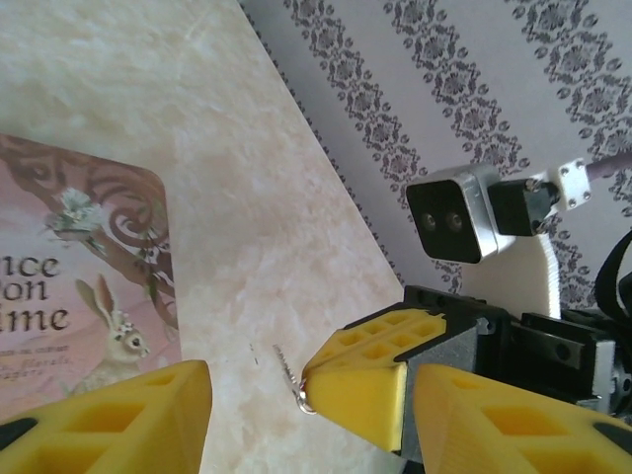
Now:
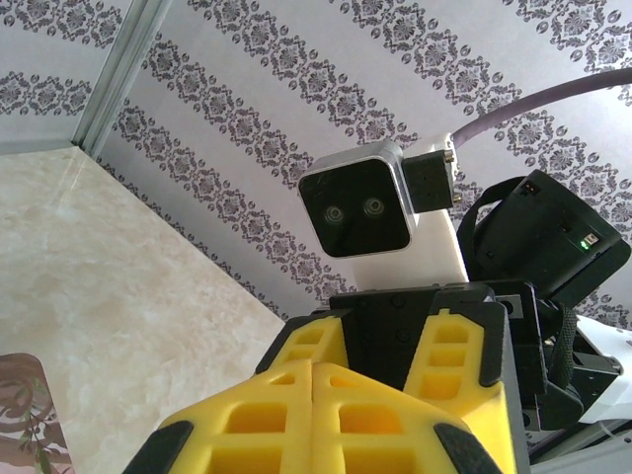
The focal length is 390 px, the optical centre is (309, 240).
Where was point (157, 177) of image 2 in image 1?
[296, 44]
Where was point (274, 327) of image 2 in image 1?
[365, 241]
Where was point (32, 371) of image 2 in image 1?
[155, 193]
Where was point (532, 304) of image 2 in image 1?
moved
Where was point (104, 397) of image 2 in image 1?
[201, 247]
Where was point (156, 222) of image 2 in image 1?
[283, 92]
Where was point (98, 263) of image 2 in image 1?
[222, 112]
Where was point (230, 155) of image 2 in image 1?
[384, 42]
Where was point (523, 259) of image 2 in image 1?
moved
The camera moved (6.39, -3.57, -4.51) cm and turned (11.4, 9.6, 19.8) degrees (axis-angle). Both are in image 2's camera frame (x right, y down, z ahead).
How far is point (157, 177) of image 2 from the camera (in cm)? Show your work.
Match in image 1: (296, 44)
Lens distortion: small
Without the rotation = (296, 44) rotated by (-11.4, -9.6, -19.8) degrees = (183, 153)
Disparity in x = 183 - 157 = 26 px
Pixels from centre = 183 - 309 = -126 px
Depth = (focal length · move right - pixels from centre · move ahead) / disparity = (390 · 6.39 - (-126) · (-4.51)) / 26 = (2492.1 - 568.26) / 26 = 1923.84 / 26 = 74.0 cm
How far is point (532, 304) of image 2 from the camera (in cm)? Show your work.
Match in image 1: it moved, so can't triangulate
Depth ≈ 15.2 cm
